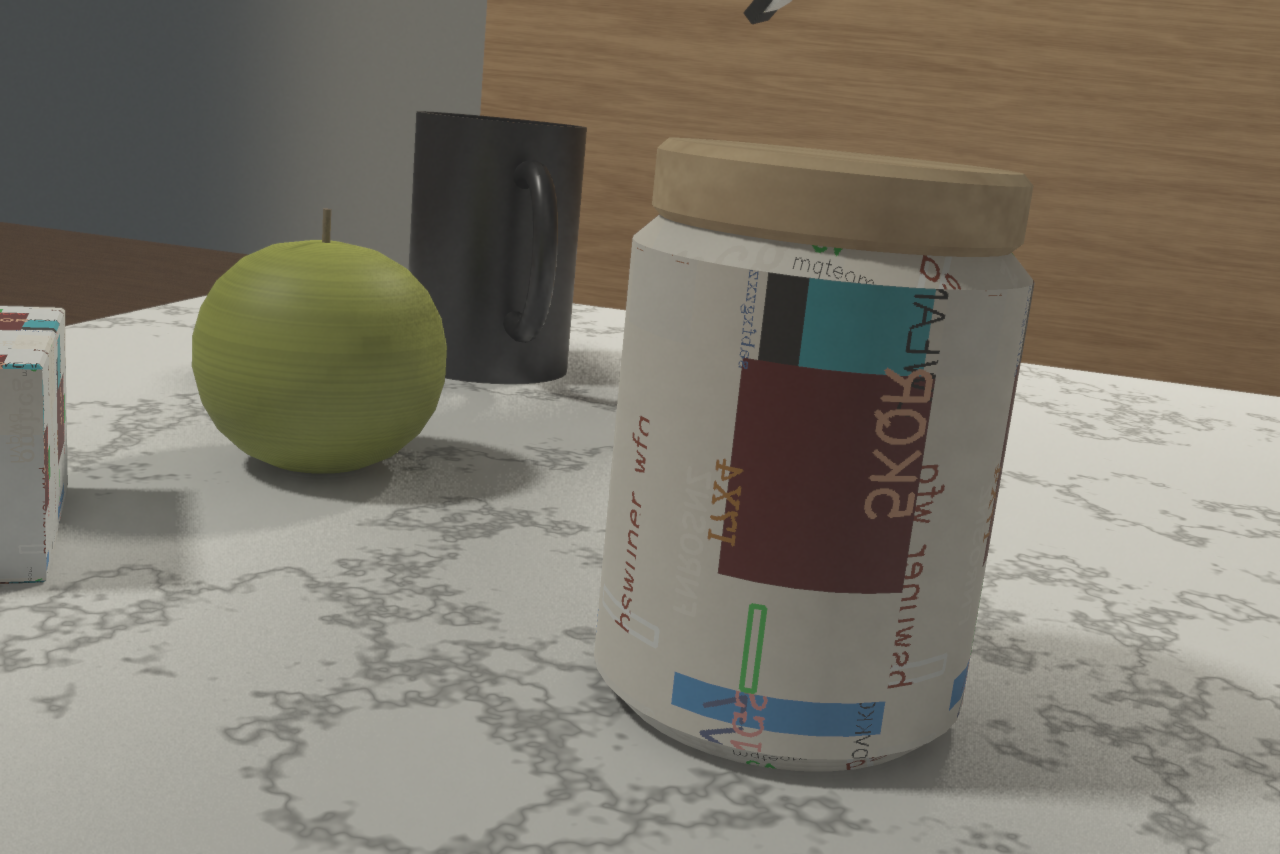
Question: In terms of distance from the camera, by what margin does the spot at (759,16) exceed the spot at (511,230)?
Answer: Along the optical axis, the spot at (759,16) lies beyond the spot at (511,230) by 13.8 cm.

Question: What's the distance from my viewpoint to the spot at (815,267)?
Answer: From where the picture was taken, the spot at (815,267) is about 21.9 cm away.

Question: Let me know the depth of the mug at (495,241).
Answer: The mug at (495,241) sits 53.0 cm from the camera.

Question: Camera-to-jar at (809,448) range?
Answer: From the lens, the jar at (809,448) is about 22.5 cm away.

